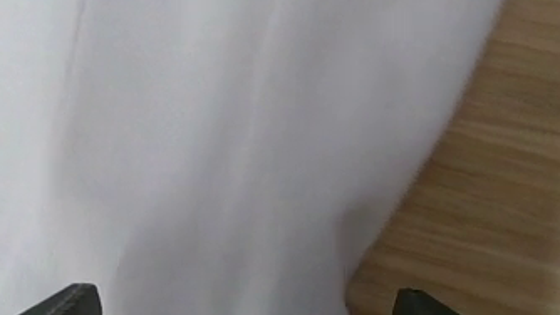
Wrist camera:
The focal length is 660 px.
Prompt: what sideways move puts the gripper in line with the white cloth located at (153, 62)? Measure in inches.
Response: 0.9 in left.

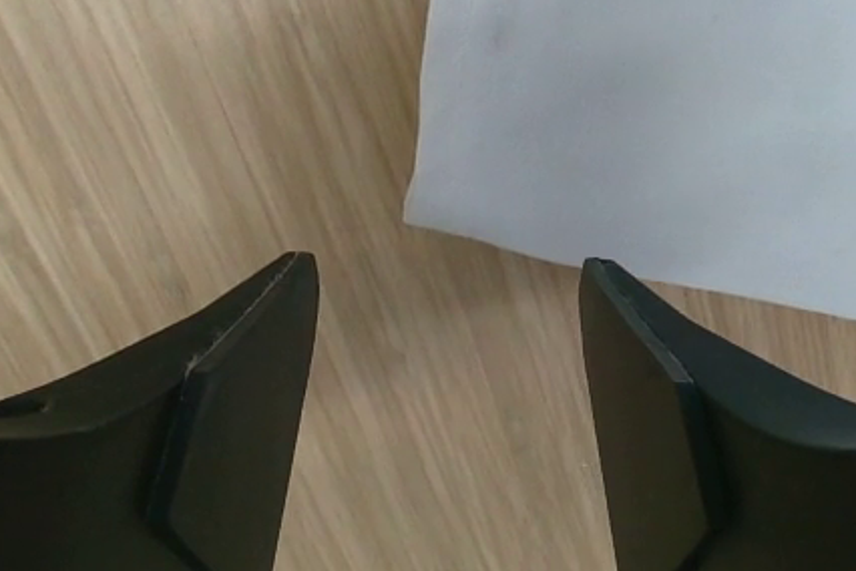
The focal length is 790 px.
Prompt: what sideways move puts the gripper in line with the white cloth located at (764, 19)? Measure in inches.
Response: 2.7 in right.

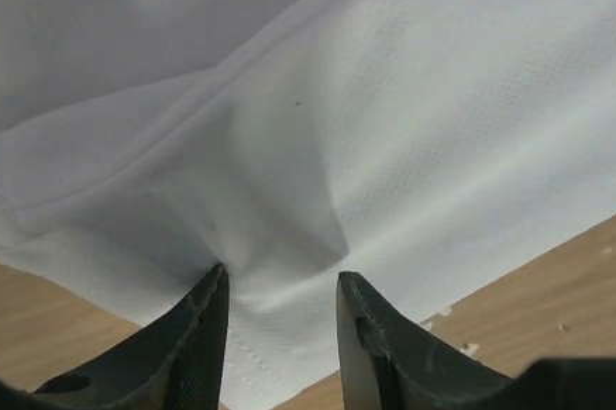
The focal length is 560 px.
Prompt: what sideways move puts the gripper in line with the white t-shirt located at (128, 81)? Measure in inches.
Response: 1.1 in left.

